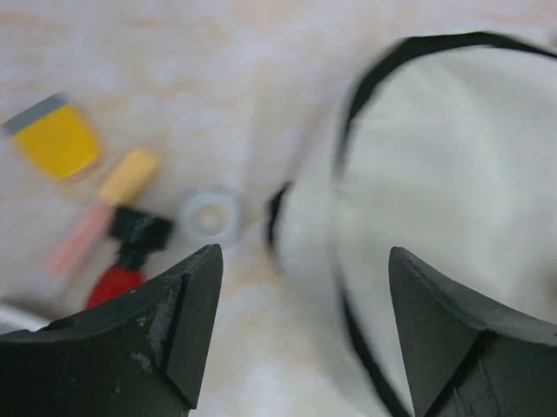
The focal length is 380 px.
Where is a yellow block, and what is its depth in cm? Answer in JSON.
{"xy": [57, 140], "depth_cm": 24.8}
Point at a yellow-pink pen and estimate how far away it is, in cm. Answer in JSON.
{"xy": [106, 205], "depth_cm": 25.5}
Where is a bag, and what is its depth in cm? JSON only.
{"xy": [493, 174], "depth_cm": 26.1}
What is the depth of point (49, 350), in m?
0.050
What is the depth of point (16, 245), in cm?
25.1
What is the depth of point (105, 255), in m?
0.261
